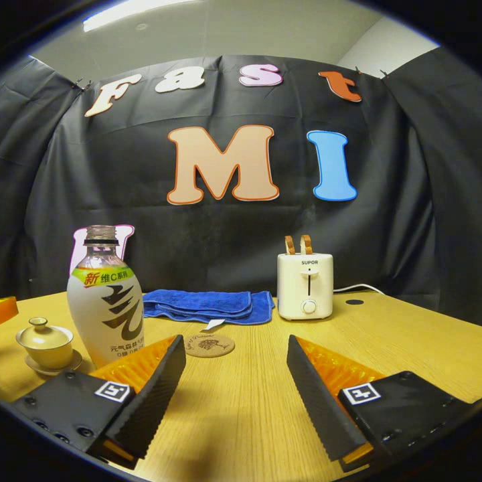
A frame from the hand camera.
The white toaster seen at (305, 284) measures 12.6 centimetres across.
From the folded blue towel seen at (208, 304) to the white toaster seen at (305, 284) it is 27.5 centimetres.
